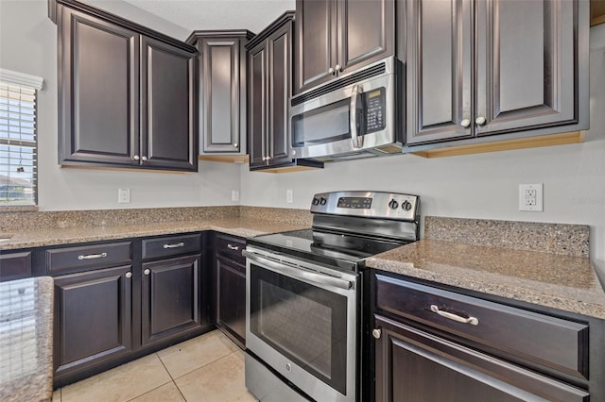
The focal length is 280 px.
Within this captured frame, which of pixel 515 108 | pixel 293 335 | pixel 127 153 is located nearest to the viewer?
pixel 515 108

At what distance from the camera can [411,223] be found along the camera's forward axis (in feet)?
5.16

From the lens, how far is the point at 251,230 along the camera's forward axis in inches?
77.1

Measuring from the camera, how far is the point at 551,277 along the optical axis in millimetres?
885

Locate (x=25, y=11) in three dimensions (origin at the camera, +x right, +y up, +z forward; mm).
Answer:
(-1876, 1281, 1885)

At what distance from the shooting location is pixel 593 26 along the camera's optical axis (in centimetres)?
114

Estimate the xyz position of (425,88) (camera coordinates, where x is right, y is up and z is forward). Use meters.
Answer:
(0.56, 0.52, 1.28)

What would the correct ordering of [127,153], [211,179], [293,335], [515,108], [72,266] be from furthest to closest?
[211,179] → [127,153] → [72,266] → [293,335] → [515,108]

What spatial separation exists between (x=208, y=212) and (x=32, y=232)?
127 cm

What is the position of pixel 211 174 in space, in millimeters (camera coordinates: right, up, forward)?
(-922, 272, 2818)

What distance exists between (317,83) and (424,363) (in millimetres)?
1539

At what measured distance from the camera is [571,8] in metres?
0.93

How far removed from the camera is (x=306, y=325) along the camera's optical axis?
1.34 metres

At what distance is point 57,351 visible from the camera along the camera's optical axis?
1620mm

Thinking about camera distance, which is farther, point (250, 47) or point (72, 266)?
point (250, 47)

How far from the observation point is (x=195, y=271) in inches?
85.3

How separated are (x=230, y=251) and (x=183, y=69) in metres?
1.54

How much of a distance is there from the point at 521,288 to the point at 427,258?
37 centimetres

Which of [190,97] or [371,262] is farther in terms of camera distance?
[190,97]

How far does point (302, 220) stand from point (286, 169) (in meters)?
0.45

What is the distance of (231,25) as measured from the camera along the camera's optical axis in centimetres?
258

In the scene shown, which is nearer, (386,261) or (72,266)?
(386,261)

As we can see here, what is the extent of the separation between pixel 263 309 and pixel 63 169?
5.88 ft
